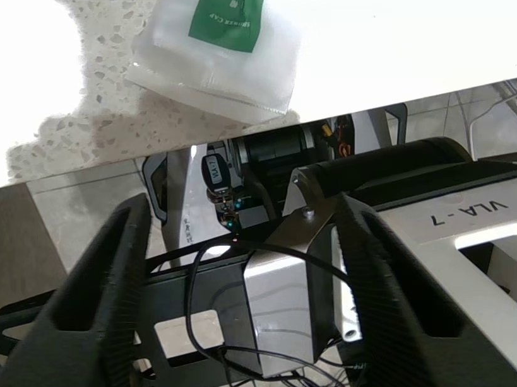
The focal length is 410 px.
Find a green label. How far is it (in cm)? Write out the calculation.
Pixel: (226, 19)
Edge pixels: (192, 18), (261, 26)
Size in pixels = √((261 − 192)² + (26 − 18)²) = 69 px
Physical size ≈ 2.6 cm
Depth = focal length × physical size ÷ size in pixels = 410 × 2.6 ÷ 69 = 15.4 cm
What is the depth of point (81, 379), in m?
0.075
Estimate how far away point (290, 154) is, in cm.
95.5
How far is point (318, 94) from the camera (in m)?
0.190
